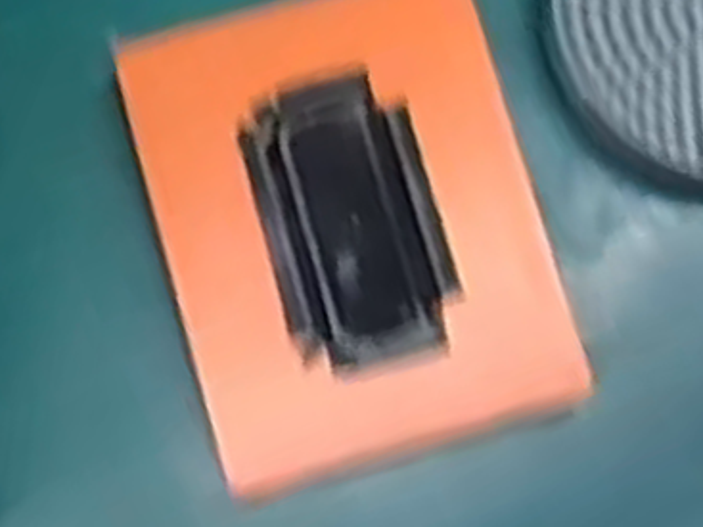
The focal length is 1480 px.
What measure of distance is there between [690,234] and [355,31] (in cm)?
12.3

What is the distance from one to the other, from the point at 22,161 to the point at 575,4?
7.03 inches

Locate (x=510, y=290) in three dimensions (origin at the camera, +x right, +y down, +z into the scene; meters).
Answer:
(0.047, 0.008, 0.435)

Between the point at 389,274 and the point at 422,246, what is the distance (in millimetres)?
13

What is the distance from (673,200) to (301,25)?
5.04 inches

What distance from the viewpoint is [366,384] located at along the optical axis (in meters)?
0.43

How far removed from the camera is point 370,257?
0.44m

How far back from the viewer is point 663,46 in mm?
462

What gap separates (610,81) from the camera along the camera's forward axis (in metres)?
0.46

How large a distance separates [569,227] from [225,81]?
0.12 m

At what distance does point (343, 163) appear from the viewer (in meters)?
0.45

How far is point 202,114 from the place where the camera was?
43.9 cm

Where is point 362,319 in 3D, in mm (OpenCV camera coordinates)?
(3, 17, 442)

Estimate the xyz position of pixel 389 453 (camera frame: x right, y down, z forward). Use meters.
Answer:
(0.011, 0.054, 0.426)

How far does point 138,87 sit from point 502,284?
123 millimetres

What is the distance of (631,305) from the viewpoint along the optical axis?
0.46 metres

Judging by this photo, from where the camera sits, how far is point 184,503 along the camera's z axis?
46.5 cm

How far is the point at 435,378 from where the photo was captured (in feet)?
1.41
